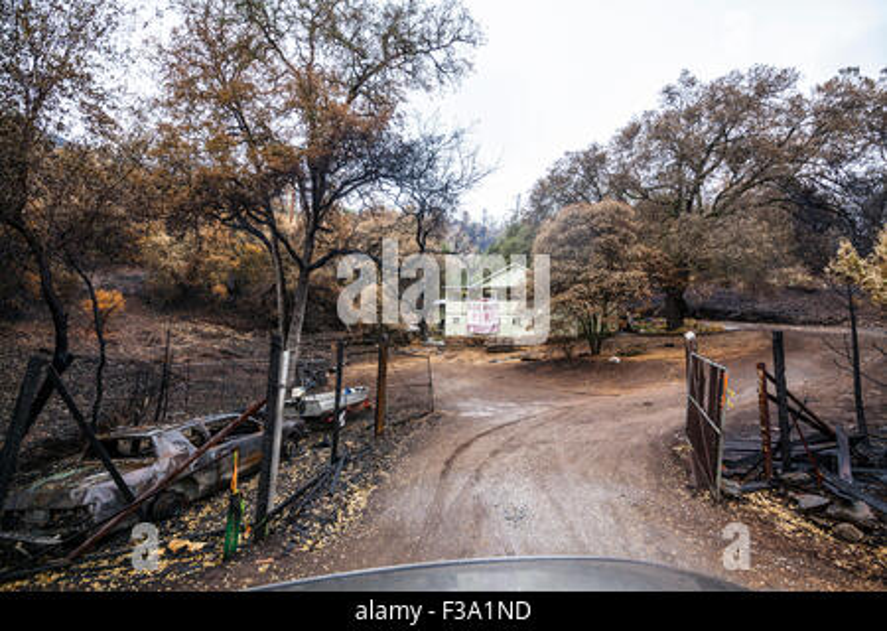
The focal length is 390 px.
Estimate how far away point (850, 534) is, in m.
4.418
